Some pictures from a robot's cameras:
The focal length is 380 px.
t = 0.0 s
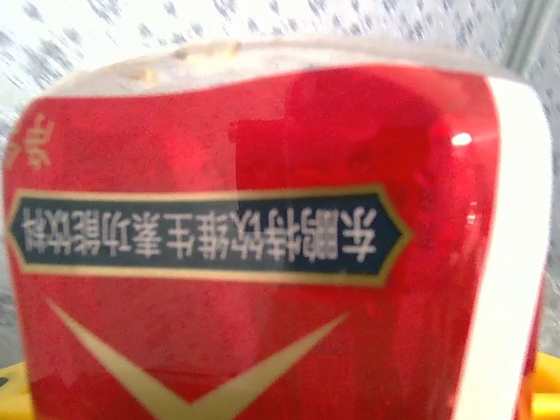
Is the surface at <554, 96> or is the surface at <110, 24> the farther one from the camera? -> The surface at <554, 96>
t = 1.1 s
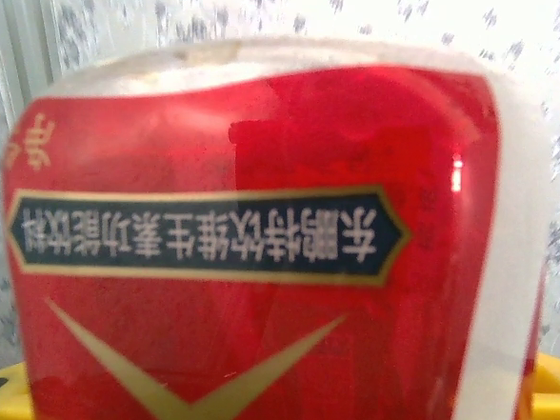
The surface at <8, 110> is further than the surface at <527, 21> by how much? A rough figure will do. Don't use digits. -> Six centimetres
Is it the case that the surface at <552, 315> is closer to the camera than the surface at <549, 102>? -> No
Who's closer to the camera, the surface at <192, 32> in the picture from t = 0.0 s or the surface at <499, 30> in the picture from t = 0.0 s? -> The surface at <192, 32> in the picture from t = 0.0 s
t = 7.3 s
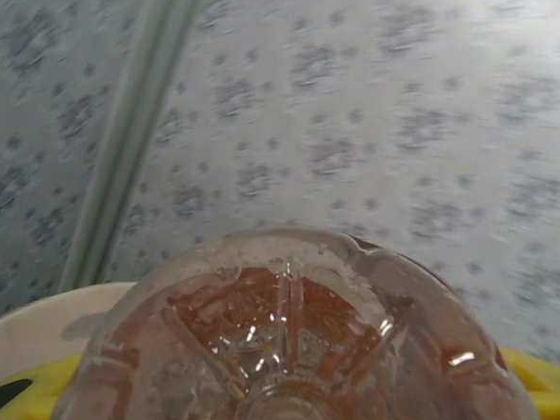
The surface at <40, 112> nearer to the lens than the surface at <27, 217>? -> Yes
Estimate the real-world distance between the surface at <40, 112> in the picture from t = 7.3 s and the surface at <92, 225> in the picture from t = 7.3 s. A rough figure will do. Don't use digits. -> Eighteen centimetres
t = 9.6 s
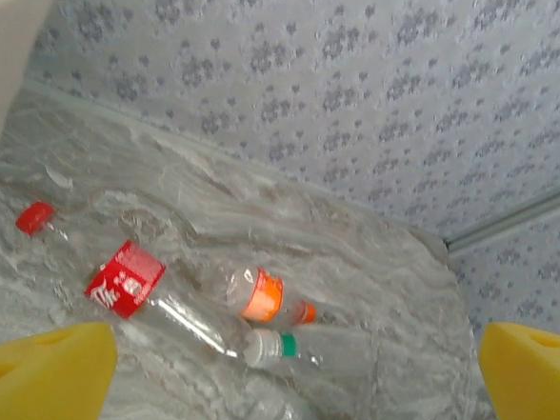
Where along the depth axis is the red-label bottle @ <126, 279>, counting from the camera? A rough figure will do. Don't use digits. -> Thirty-three centimetres
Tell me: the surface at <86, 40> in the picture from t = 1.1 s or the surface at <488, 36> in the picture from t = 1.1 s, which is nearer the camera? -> The surface at <488, 36> in the picture from t = 1.1 s
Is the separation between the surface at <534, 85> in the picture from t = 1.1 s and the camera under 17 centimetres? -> No
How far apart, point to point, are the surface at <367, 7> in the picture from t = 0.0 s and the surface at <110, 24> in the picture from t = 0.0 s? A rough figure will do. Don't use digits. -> Thirty-one centimetres
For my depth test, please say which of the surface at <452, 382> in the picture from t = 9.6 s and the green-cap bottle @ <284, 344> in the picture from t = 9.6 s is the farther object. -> The surface at <452, 382> in the picture from t = 9.6 s
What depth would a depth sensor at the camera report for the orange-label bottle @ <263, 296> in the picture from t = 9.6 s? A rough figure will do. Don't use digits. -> Forty-two centimetres
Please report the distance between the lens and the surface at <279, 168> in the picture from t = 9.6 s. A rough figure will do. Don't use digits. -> Sixty-two centimetres
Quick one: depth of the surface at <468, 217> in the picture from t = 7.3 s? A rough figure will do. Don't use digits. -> Thirty-four centimetres
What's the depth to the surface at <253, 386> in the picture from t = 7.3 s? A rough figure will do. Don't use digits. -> Seven centimetres
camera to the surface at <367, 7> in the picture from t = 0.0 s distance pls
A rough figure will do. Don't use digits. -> Forty-seven centimetres
